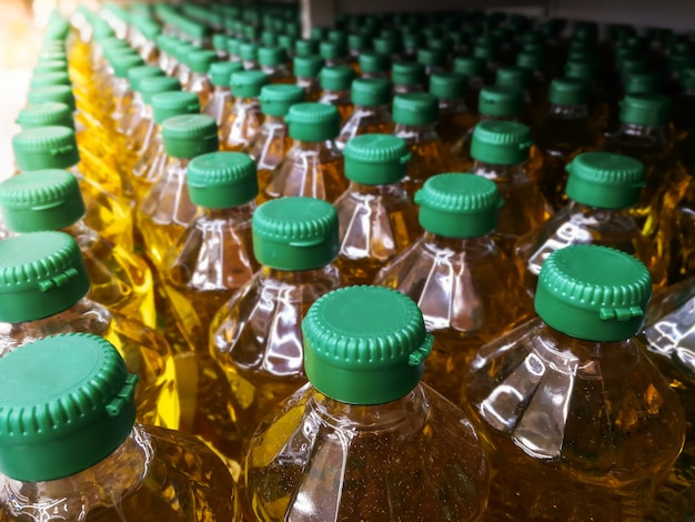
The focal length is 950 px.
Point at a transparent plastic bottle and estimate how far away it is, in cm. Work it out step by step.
Location: (459, 275)
Edges: (456, 173), (459, 400)
Size in pixels = sqrt((459 - 456)^2 + (400 - 173)^2) = 227 px
Physical size: about 8.6 cm
Depth = focal length * physical size / size in pixels = 950 * 8.6 / 227 = 36.0 cm
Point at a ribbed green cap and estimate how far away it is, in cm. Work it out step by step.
Location: (365, 344)
Edges: (304, 343), (431, 347)
Size in pixels = sqrt((431 - 304)^2 + (347 - 343)^2) = 127 px
Physical size: about 3.5 cm
Depth = focal length * physical size / size in pixels = 950 * 3.5 / 127 = 26.2 cm
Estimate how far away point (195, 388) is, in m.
0.437
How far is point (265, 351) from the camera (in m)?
0.348
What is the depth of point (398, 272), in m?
0.374
